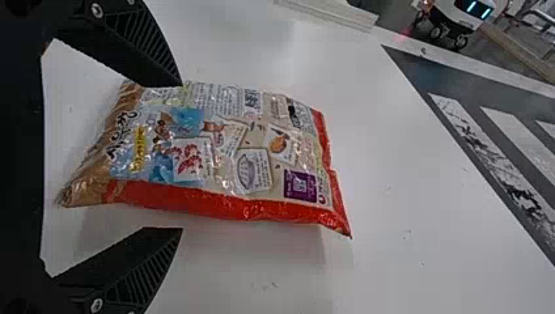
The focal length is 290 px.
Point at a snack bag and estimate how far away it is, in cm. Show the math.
Pixel: (208, 149)
Endpoints: (98, 140), (329, 165)
Apparent span = sqrt((329 - 98)**2 + (165 - 140)**2) = 232 px
Actual span ~ 19.8 cm
Distance from the camera = focal length * actual span / apparent span = 290 * 19.8 / 232 = 24.8 cm
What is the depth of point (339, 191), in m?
0.27
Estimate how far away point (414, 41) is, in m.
3.71
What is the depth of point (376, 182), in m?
0.34
